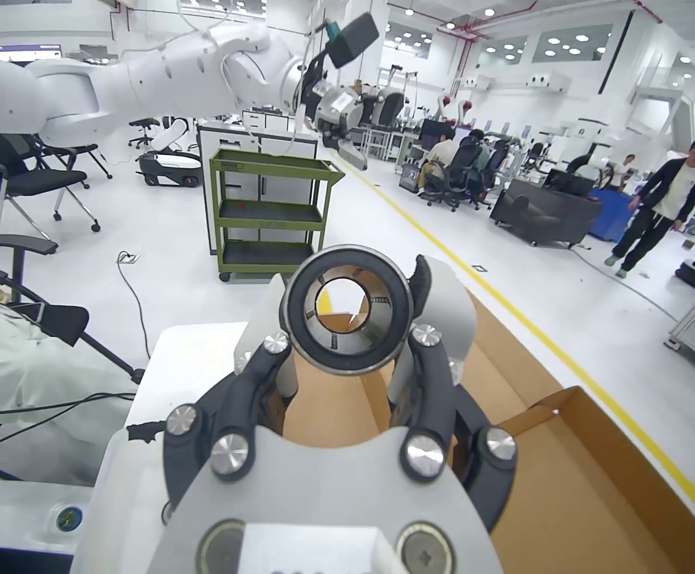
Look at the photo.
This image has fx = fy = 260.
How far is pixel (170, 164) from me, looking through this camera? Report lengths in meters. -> 2.666 m, roughly.
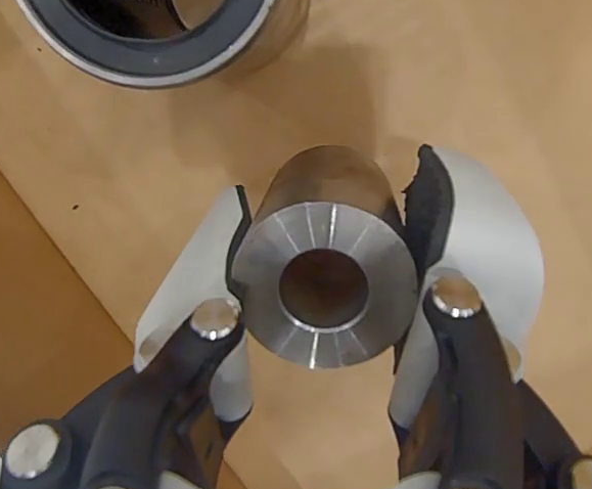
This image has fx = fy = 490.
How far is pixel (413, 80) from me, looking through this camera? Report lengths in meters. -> 0.139 m, roughly.
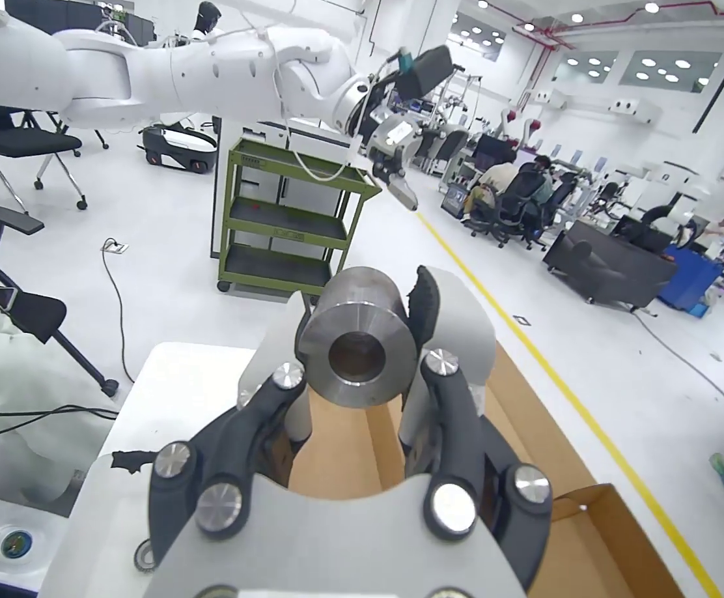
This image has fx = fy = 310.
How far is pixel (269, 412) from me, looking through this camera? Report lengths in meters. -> 0.079 m, roughly.
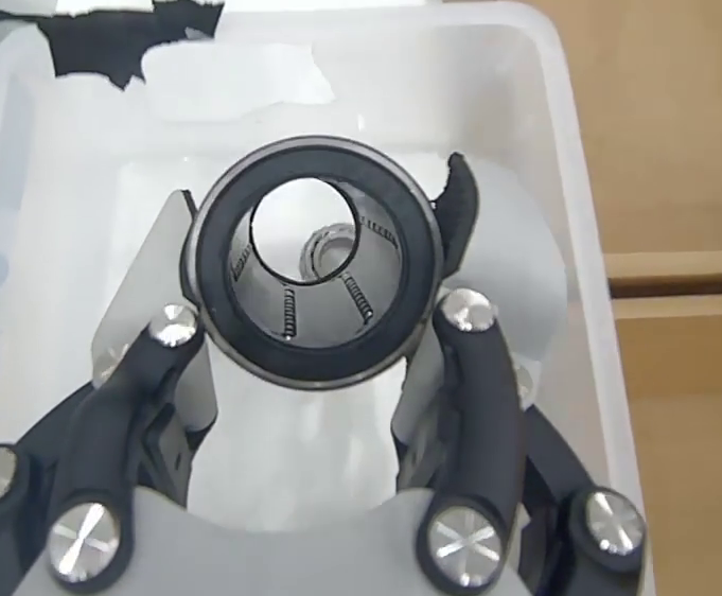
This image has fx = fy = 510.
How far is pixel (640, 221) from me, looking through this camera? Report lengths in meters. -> 0.248 m, roughly.
